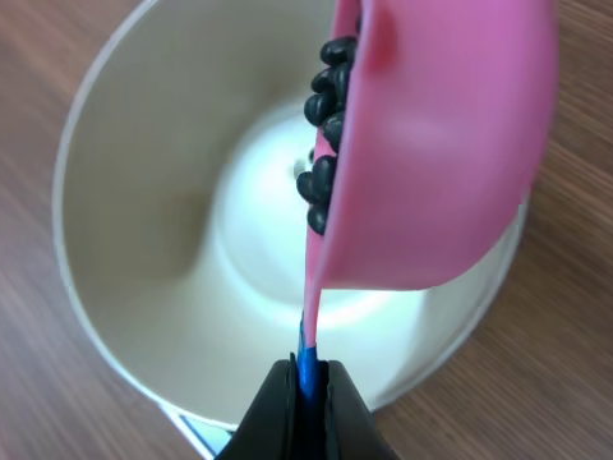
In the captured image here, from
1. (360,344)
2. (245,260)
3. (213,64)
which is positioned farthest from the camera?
(245,260)

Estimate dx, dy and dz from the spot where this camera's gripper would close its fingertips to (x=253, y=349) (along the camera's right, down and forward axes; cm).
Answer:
(-2.3, 1.6, 8.1)

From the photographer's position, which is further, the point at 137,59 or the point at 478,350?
the point at 478,350

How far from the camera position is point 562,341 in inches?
7.51

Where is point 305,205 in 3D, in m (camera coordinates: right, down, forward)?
(0.000, -0.012, 0.197)

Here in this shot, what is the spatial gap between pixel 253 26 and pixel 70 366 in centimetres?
25.0

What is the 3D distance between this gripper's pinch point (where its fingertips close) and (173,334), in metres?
0.092

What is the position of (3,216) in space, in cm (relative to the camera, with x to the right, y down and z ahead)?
(-23.4, -1.0, 31.9)

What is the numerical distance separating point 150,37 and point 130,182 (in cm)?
6.1

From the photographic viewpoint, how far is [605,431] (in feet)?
0.595

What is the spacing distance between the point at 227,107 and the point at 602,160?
181 mm

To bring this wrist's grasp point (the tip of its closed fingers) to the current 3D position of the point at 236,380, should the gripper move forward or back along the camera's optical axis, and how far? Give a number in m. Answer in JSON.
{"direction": "forward", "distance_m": 0.061}

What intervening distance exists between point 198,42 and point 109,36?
179mm

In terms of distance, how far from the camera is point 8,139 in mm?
328

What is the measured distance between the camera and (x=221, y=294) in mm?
197

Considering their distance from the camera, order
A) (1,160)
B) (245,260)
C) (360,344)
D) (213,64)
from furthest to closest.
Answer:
(1,160) > (245,260) > (213,64) > (360,344)

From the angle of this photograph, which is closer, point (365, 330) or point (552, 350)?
point (365, 330)

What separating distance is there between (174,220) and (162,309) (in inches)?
1.86

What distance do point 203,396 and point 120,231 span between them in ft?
0.265

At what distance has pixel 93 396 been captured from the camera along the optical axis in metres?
0.272

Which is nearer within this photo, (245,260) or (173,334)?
(173,334)

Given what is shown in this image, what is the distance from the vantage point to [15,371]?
29.6 centimetres

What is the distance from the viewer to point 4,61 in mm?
341

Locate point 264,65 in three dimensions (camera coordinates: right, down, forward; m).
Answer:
(-0.019, -0.075, 0.188)

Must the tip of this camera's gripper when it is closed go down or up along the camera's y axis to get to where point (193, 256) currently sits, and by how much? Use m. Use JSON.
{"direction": "up", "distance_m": 0.022}

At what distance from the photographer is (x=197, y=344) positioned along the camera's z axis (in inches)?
6.67

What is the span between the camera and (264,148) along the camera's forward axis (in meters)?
0.208
